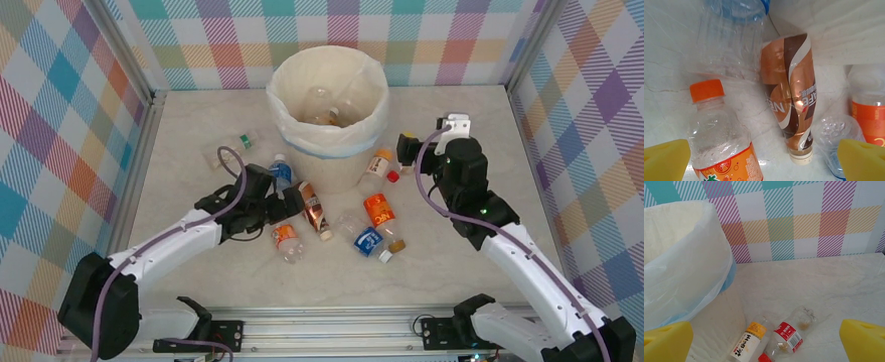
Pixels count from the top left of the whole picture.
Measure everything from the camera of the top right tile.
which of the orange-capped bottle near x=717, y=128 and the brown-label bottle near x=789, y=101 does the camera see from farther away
brown-label bottle
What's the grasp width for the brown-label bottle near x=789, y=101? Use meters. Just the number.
0.054
